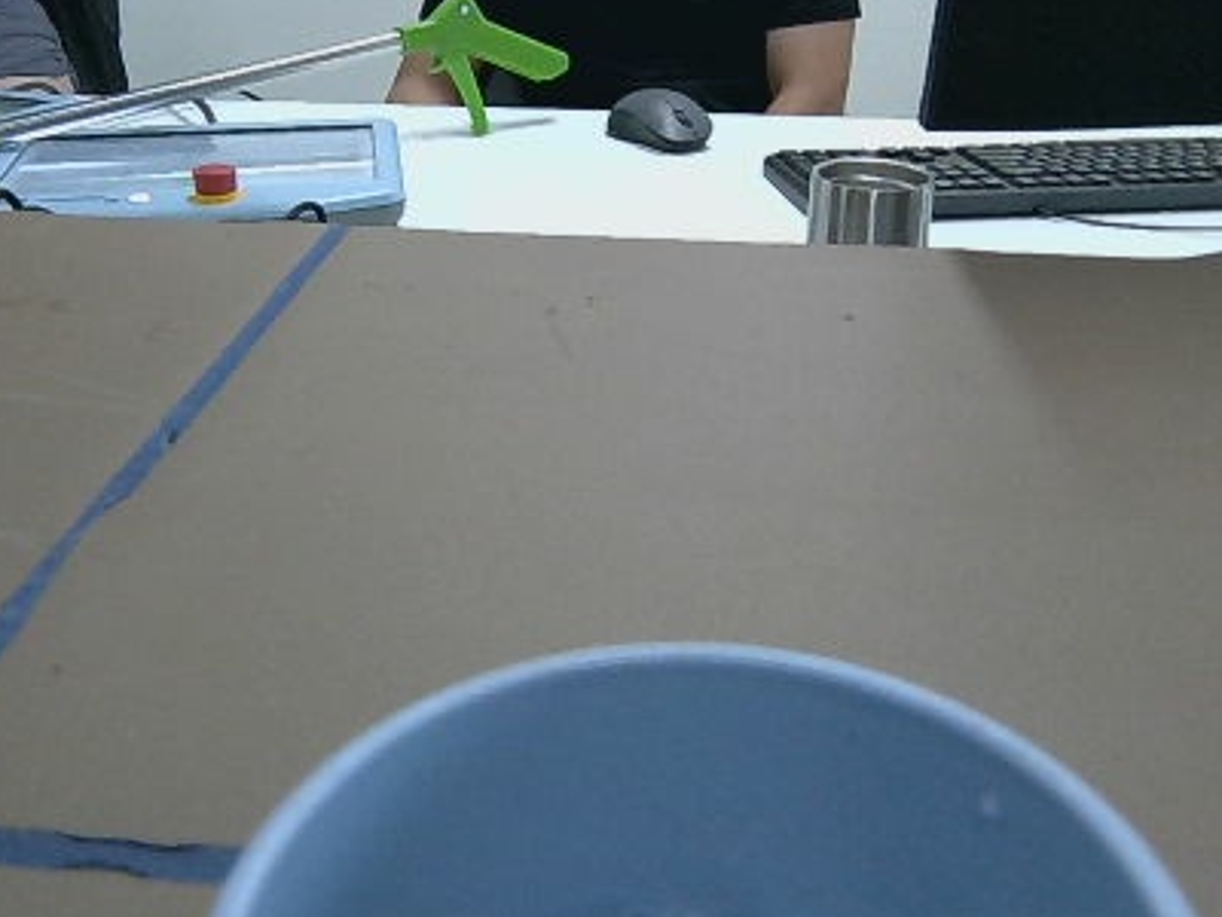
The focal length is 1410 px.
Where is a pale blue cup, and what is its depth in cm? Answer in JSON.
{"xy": [716, 909], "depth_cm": 21.3}
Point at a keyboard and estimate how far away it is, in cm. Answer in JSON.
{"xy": [1055, 175], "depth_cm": 105.3}
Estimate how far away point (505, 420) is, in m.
0.464
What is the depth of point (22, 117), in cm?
106.3
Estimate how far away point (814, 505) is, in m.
0.412
